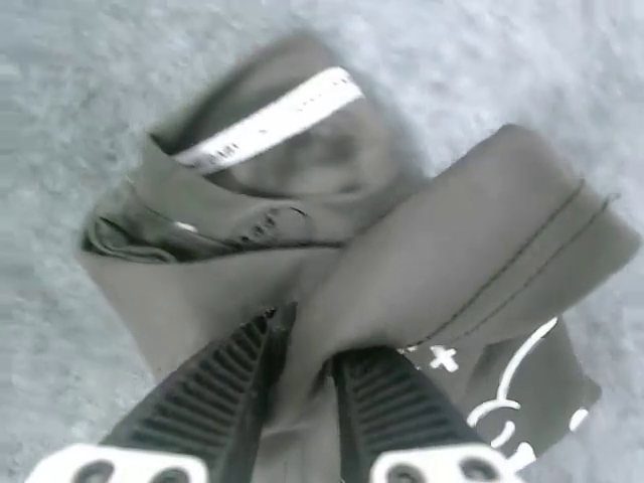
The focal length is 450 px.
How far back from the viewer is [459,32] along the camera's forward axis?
6.04 inches

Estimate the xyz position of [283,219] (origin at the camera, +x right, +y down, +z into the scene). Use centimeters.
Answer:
(-1.5, -0.7, 13.9)

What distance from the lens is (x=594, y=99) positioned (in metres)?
0.162

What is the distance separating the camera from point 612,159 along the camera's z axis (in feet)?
0.551

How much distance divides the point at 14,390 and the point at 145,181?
0.098 metres

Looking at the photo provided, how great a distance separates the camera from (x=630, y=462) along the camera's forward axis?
0.197 metres

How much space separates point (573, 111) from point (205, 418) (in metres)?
0.156

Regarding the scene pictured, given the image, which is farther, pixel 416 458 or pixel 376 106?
pixel 376 106

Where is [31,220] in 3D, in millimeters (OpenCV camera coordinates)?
(-101, -7, 153)

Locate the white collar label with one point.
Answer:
(266, 120)

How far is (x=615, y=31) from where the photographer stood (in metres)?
0.158

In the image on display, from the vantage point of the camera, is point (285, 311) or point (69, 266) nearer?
point (285, 311)

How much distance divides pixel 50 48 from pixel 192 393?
0.395 ft

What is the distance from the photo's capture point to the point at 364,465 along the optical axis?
77mm

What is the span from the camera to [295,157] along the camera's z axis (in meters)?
0.141

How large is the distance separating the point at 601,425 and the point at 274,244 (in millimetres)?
161

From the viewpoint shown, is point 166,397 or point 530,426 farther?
point 530,426

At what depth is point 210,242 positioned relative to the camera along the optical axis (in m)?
0.140
